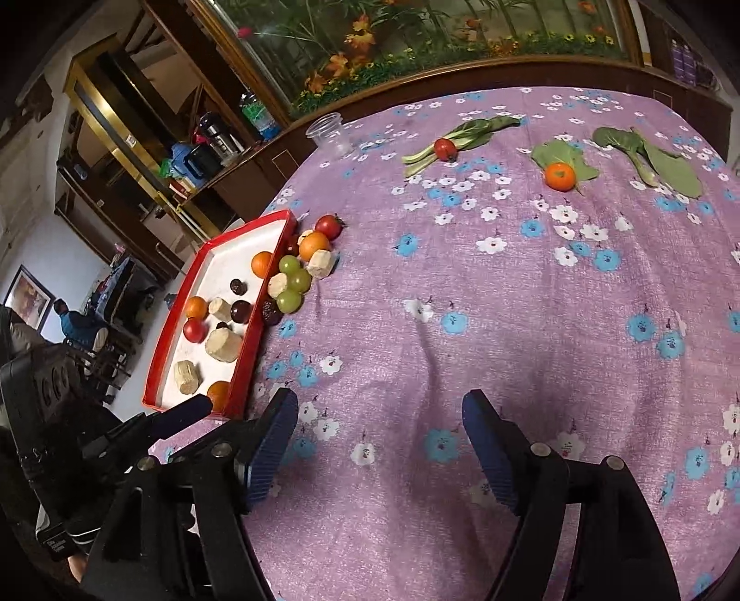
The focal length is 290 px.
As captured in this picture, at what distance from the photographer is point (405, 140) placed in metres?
0.430

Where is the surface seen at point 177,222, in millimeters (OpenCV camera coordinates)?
(-1595, -765, 1768)

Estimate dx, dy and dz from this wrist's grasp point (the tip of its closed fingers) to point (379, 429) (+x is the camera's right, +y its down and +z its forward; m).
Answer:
(0.000, 0.040, 0.057)

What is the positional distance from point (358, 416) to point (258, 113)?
1.561 m

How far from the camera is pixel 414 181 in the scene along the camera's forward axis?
334mm

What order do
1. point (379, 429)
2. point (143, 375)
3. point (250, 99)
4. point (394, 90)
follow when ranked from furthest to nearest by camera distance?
point (143, 375) → point (250, 99) → point (394, 90) → point (379, 429)

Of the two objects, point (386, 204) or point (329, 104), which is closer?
point (386, 204)

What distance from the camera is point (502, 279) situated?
0.209 metres

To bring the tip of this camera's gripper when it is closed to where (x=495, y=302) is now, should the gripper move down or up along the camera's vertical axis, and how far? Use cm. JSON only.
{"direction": "up", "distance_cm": 4.8}

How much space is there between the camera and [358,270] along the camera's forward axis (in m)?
0.280

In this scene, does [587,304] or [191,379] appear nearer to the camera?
[587,304]

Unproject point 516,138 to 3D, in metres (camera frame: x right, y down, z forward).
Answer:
(0.196, -0.252, 0.307)

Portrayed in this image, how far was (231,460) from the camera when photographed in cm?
7.0

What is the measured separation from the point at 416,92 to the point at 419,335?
49.01 inches

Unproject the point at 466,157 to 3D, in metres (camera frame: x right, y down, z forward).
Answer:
(0.118, -0.213, 0.323)

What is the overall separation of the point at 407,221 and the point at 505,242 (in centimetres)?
11.3

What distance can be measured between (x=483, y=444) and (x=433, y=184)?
30.6 centimetres

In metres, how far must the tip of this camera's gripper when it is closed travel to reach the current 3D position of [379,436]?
0.070

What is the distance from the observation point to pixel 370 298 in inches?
10.04

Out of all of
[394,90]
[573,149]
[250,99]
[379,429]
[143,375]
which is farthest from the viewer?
[143,375]

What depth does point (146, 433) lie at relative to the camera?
14.5 centimetres

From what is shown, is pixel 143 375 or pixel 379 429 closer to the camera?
pixel 379 429

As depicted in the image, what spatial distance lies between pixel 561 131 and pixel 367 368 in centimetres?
42.3

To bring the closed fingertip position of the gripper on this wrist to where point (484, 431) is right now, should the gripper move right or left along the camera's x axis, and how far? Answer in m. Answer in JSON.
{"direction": "right", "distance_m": 0.036}

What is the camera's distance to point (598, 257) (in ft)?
0.577

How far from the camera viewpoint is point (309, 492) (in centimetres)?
17.8

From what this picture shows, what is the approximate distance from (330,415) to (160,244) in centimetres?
391.5
